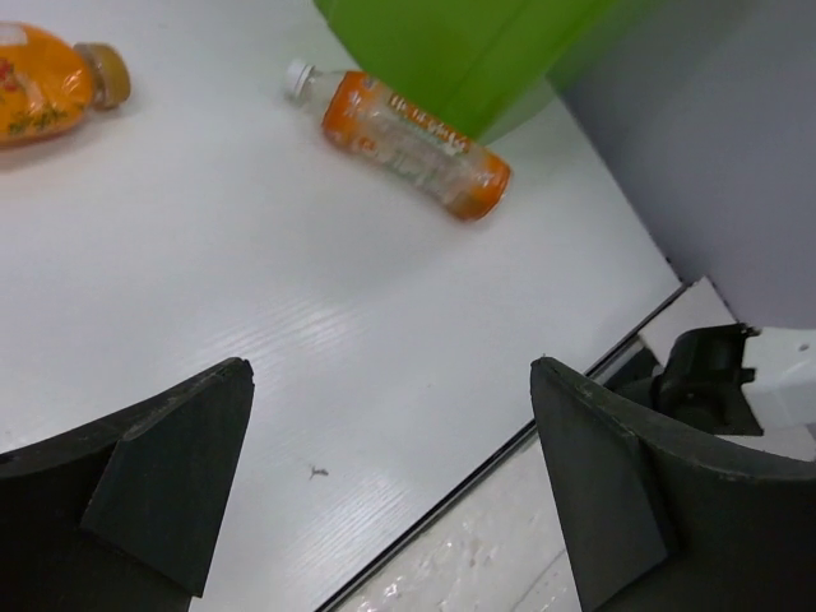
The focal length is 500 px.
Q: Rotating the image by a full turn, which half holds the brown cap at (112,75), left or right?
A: left
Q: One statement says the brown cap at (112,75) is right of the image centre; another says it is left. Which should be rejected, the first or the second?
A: the first
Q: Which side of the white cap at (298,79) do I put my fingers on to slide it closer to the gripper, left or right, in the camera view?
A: left
